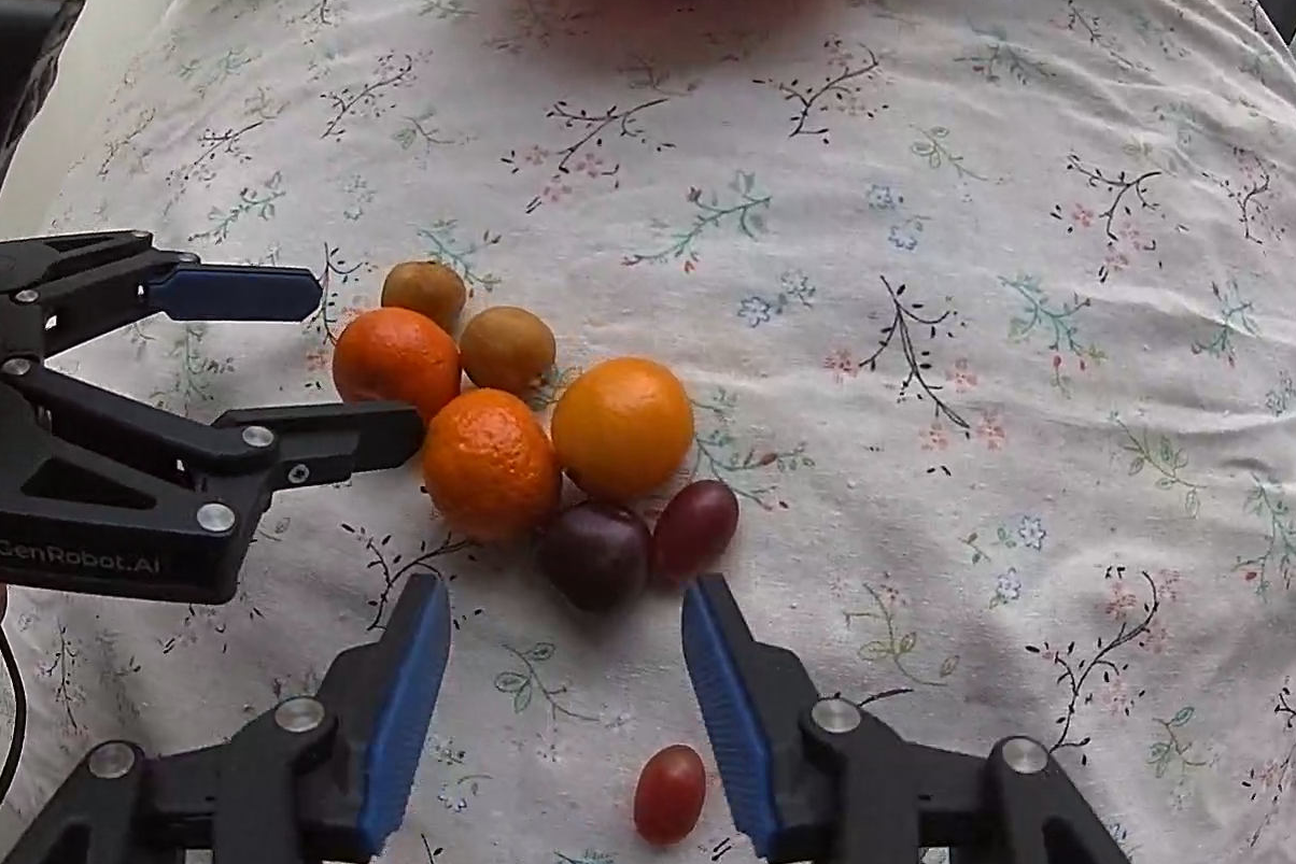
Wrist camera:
Operator: Edge to edge, how wide is the grape at (699, 524)? (in millimeters)
Robot: 18 millimetres.
Operator: Give an estimate of the overall length of the grape at (699, 524). (in millimeters)
Robot: 28 millimetres.
Operator: Checking: how far is the small red cherry tomato at (675, 781) from my camera right now? (in millimeters)
Robot: 145 millimetres.
